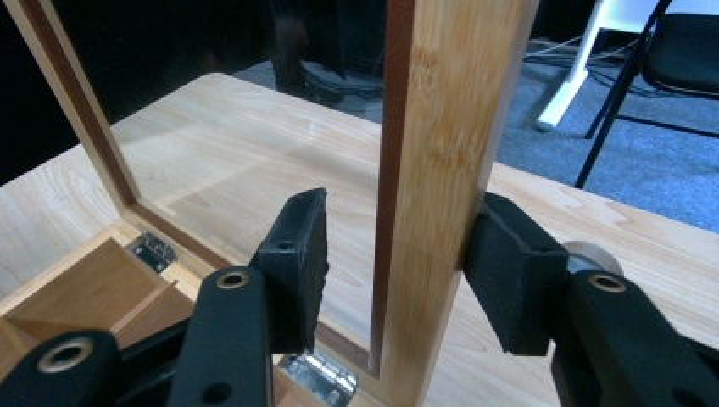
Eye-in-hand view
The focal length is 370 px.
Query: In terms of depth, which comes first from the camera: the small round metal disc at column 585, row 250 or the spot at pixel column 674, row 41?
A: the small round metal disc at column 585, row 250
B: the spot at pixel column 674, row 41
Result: A
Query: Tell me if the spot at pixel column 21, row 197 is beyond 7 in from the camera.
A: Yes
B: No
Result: A
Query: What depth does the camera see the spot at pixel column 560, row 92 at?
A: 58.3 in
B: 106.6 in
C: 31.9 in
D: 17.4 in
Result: A
